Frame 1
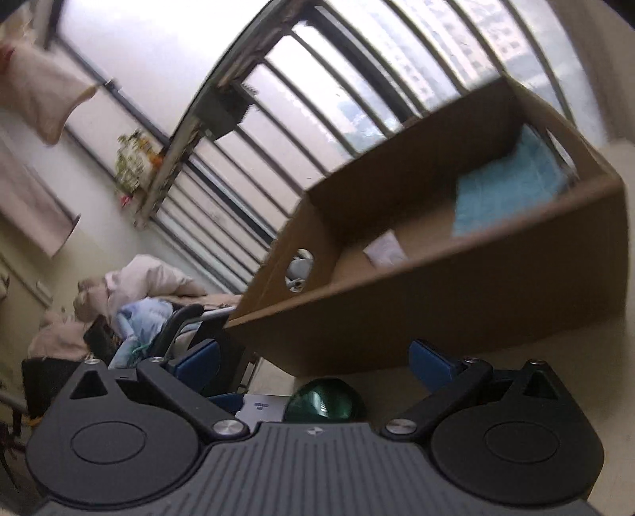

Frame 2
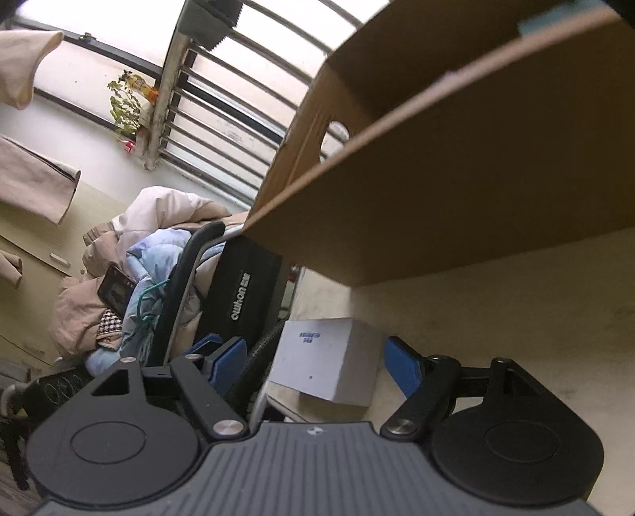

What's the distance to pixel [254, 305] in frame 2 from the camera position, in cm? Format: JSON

{"value_cm": 50.2}

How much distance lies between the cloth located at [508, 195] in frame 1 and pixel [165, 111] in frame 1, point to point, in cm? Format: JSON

{"value_cm": 119.5}

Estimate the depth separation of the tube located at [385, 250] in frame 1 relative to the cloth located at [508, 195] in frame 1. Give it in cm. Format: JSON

{"value_cm": 10.2}

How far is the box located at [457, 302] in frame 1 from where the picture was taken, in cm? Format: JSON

{"value_cm": 16.7}

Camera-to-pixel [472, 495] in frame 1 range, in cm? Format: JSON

{"value_cm": 3.6}

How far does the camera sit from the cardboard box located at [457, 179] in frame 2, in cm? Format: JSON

{"value_cm": 11.0}

